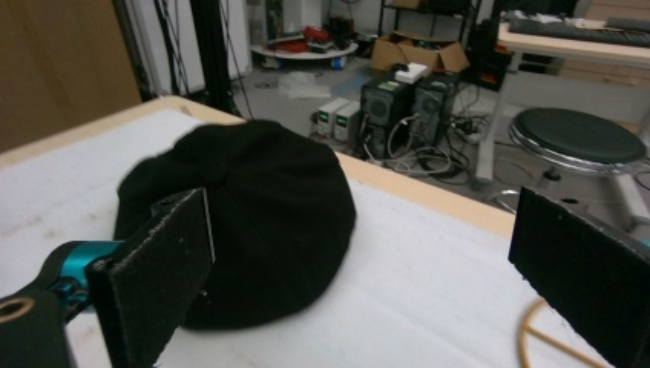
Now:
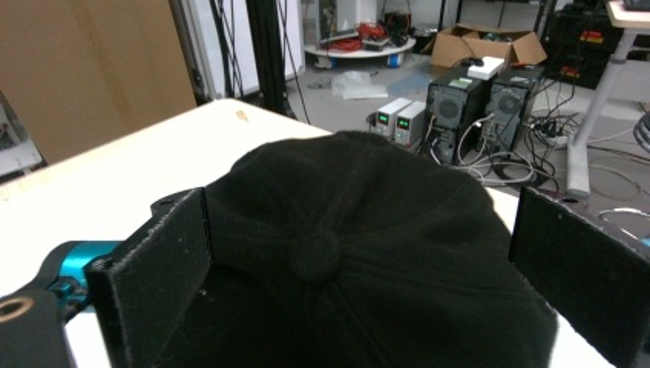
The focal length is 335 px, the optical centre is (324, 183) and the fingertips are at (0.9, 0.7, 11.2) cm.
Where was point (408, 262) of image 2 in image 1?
[263, 181]
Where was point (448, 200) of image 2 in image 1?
[301, 157]
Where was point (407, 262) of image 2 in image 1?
[263, 181]
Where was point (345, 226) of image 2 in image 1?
[235, 163]
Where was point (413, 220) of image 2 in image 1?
[273, 165]
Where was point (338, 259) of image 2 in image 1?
[225, 173]
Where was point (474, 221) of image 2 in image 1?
[315, 167]
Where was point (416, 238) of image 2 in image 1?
[270, 169]
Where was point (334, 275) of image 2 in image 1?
[224, 181]
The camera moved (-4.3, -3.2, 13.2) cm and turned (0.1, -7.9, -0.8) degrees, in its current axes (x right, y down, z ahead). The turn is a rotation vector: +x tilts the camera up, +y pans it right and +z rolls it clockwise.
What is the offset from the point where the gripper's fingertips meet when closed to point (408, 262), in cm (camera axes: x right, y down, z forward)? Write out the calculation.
Match in image 1: (263, 181)
Lens distortion: small
Corrected for the turn = (263, 181) rotated by (-0.1, 7.9, 0.8) degrees = (310, 181)
Parallax in x = 310 - 408 = -98 px
Pixels from centre = 310 - 324 = -14 px
Depth = (focal length · move right - pixels from centre · move ahead) / parallax = (335 · (-4.3) - (-14) · 13.2) / (-98) = (-1440.5 - (-184.8)) / (-98) = -1255.7 / (-98) = 12.8 cm
Right of the camera = (x - centre x) · depth / focal length = (408 - 324) · 12.8 / 335 = 3.2 cm
Down from the camera = (y - centre y) · depth / focal length = (262 - 183) · 12.8 / 335 = 3.0 cm
From the fingertips = (right, down, depth) - fingertips = (3.2, 3.0, 12.8) - (0.9, 0.7, 11.2) = (2.3, 2.3, 1.6) cm
Is that point where the fingertips would close? no
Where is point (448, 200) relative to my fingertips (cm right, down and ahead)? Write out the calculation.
Match in image 1: (301, 157)
Lens distortion: small
Corrected for the turn = (301, 157) rotated by (-0.1, 7.9, 0.8) degrees = (348, 158)
Parallax in x = 348 - 448 = -100 px
Pixels from centre = 348 - 324 = 24 px
Depth = (focal length · move right - pixels from centre · move ahead) / parallax = (335 · (-4.3) - 24 · 13.2) / (-100) = (-1440.5 - 316.8) / (-100) = -1757.3 / (-100) = 17.6 cm
Right of the camera = (x - centre x) · depth / focal length = (448 - 324) · 17.6 / 335 = 6.5 cm
Down from the camera = (y - centre y) · depth / focal length = (200 - 183) · 17.6 / 335 = 0.9 cm
From the fingertips = (right, down, depth) - fingertips = (6.5, 0.9, 17.6) - (0.9, 0.7, 11.2) = (5.6, 0.2, 6.4) cm
Is that point where the fingertips would close? no
